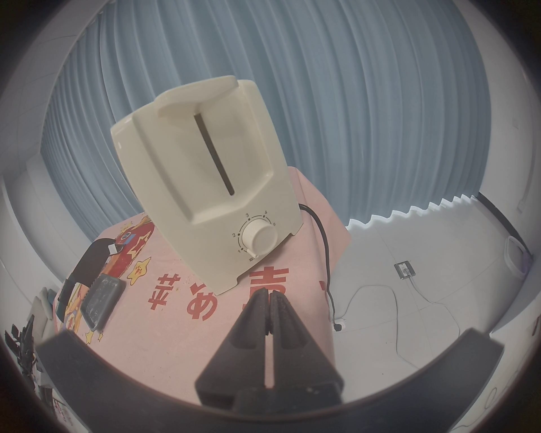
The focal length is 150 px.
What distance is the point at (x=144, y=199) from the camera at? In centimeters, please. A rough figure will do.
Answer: 7 centimeters
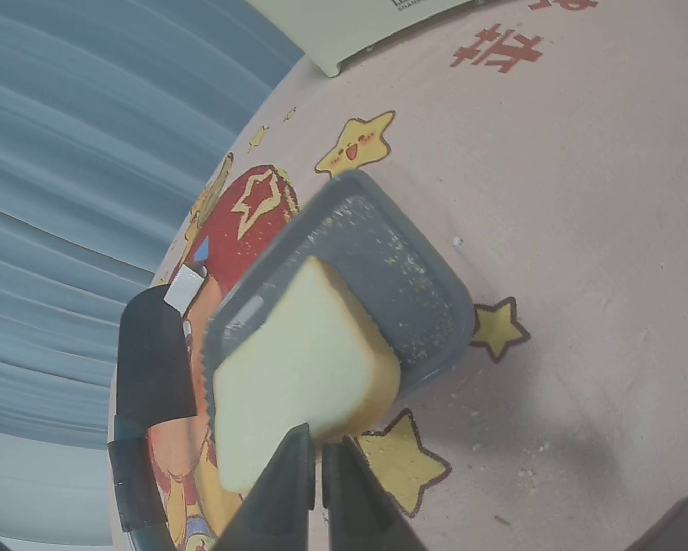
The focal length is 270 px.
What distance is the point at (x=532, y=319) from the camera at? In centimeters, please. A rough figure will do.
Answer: 7 centimeters
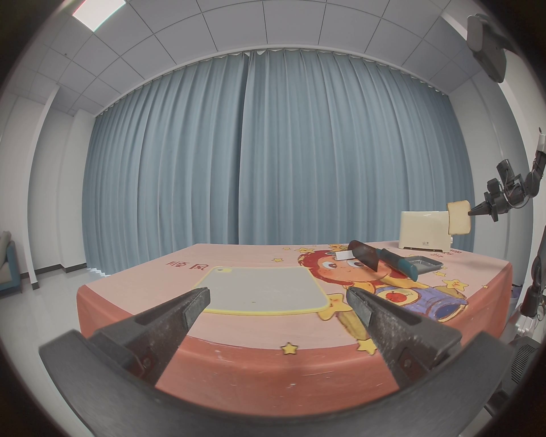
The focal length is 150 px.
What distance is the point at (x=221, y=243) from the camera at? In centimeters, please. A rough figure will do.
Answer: 118 centimeters
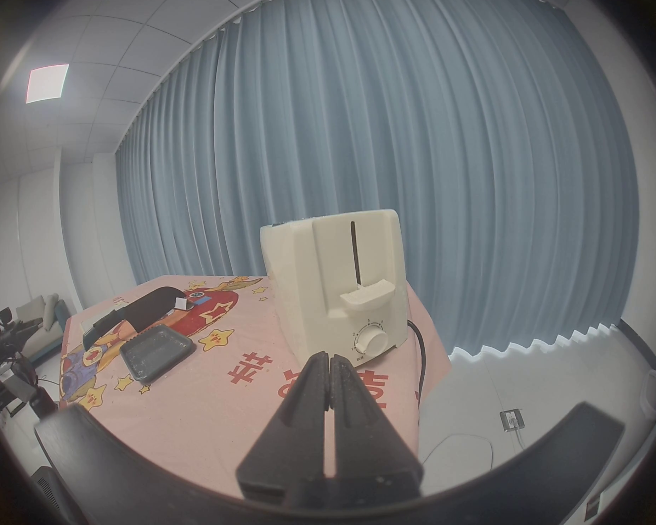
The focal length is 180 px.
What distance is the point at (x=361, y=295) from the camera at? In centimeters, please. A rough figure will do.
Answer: 15 centimeters
